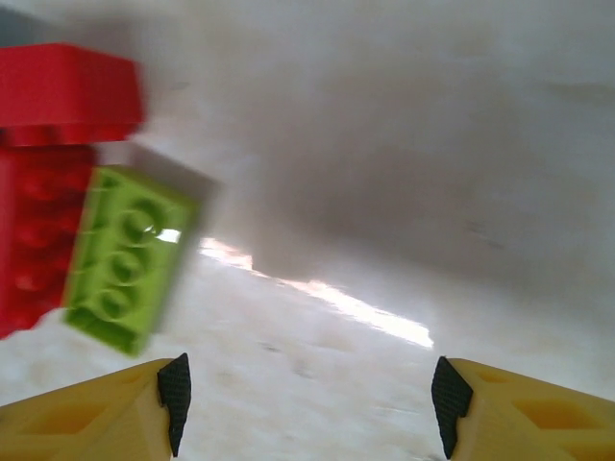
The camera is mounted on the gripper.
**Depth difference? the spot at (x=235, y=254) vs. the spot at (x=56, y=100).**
3.8 cm

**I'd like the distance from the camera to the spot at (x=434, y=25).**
10.4 cm

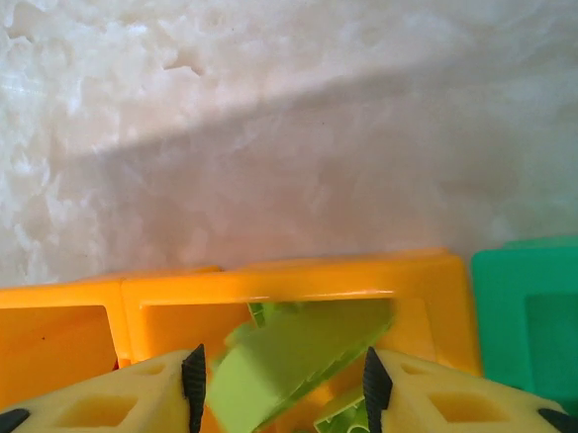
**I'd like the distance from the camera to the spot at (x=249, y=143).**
20.7 cm

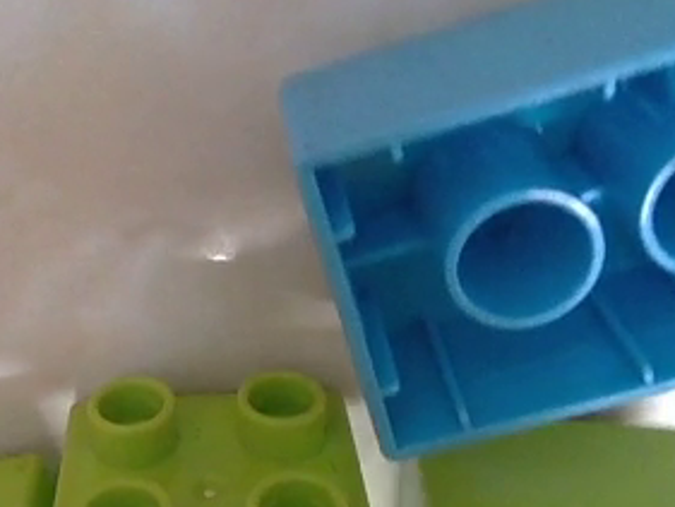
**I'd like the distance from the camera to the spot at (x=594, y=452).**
11.1 cm

